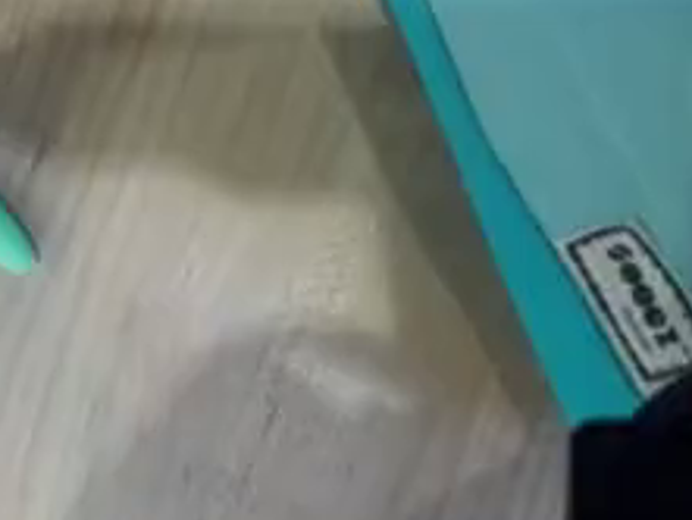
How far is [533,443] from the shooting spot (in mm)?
251

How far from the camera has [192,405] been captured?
9.84 inches

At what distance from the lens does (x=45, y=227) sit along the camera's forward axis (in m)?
0.249

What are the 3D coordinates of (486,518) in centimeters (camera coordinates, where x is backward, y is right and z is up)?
(-25.1, 3.1, -5.8)

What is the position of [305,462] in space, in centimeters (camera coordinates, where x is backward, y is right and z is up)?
(-25.1, -0.8, -4.4)

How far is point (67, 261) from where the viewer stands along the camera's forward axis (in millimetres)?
249

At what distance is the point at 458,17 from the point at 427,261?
0.057 metres

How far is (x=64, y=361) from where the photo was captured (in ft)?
0.818

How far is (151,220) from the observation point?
0.818ft

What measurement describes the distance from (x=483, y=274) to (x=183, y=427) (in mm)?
72

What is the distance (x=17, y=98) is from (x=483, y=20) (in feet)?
0.325

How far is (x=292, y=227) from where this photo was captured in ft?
0.820

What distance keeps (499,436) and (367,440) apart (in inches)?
1.14

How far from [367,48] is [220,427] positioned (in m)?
0.087

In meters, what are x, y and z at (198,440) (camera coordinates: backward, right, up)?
(-0.250, -0.030, -0.038)

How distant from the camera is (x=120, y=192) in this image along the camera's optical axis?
0.817ft

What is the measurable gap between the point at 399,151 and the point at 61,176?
0.227ft

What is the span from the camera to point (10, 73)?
248 mm
